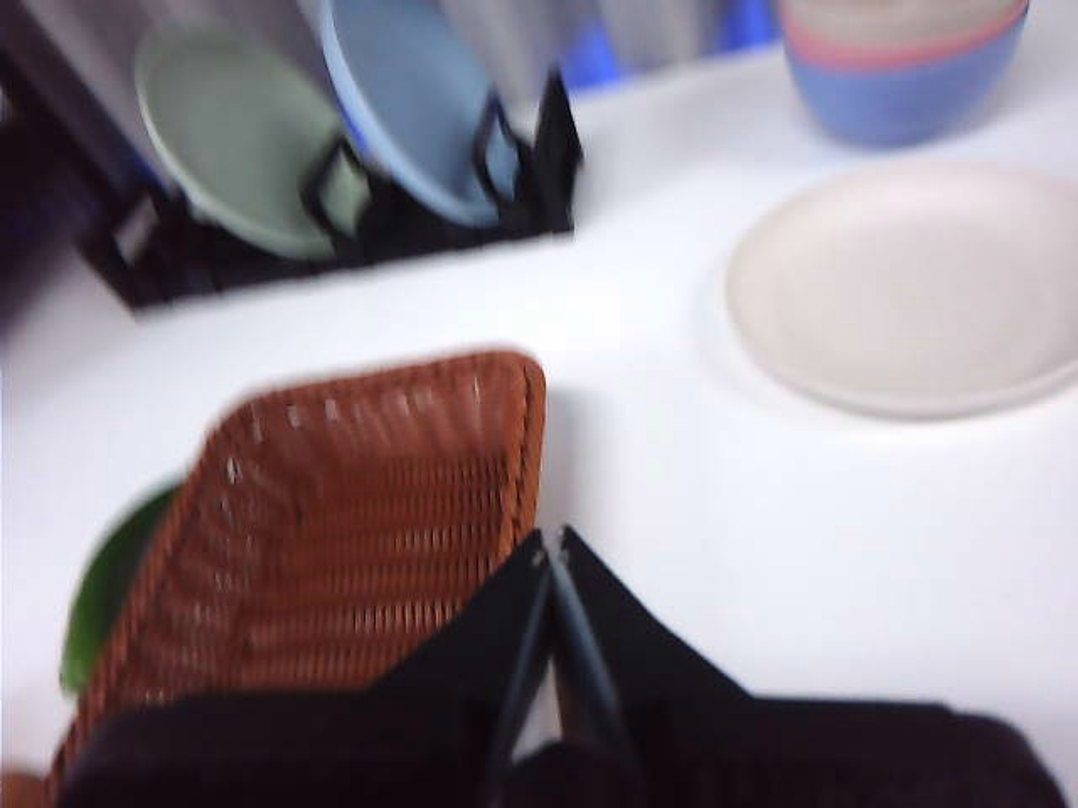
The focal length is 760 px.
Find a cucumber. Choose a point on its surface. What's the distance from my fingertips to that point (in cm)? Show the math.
Where the fingertips would meet: at (551, 548), depth ≈ 13.4 cm
Cucumber: at (103, 591), depth ≈ 37.7 cm
Forward = object depth - fingertip depth = 37.7 - 13.4 = 24.3 cm
Right of the fingertips ≈ -22.2 cm
Down from the fingertips ≈ 6.8 cm
Total distance = sqrt(forward^2 + right^2 + down^2) = sqrt(24.3^2 + (-22.2)^2 + 6.8^2) = 33.6 cm
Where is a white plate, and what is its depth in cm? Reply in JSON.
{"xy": [910, 287], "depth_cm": 43.6}
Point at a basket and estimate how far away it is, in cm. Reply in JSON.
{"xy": [337, 537], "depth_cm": 42.1}
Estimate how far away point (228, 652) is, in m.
0.376
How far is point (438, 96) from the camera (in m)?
0.599
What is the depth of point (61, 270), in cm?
80.0
